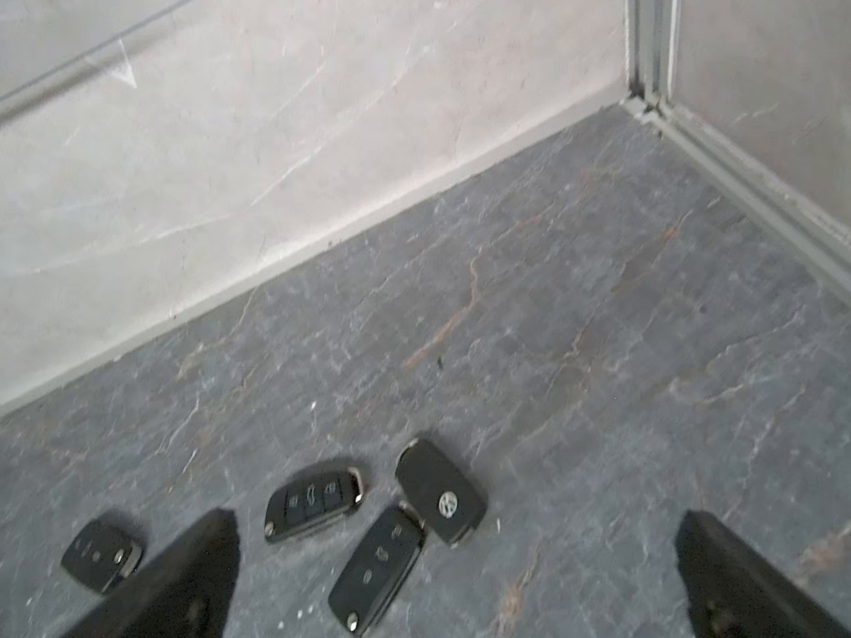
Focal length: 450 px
The black buttoned car key at pixel (324, 496) sits 0.245 metres from the gripper's fingertips.
